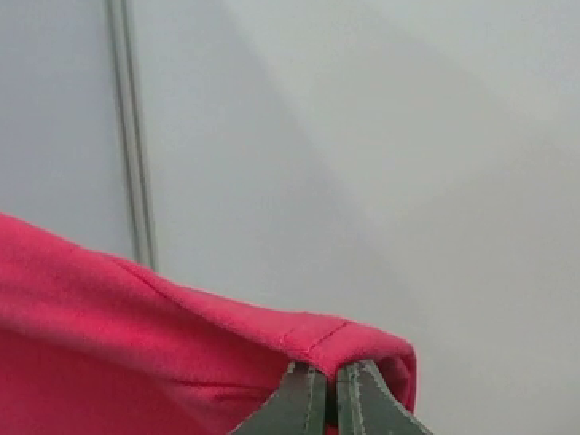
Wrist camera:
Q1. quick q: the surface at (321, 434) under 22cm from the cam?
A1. yes

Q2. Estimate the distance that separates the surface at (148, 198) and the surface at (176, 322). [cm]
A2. 102.2

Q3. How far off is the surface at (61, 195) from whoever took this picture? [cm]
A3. 106.3

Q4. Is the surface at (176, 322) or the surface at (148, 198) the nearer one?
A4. surface at (176, 322)

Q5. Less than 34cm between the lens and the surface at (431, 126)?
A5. no

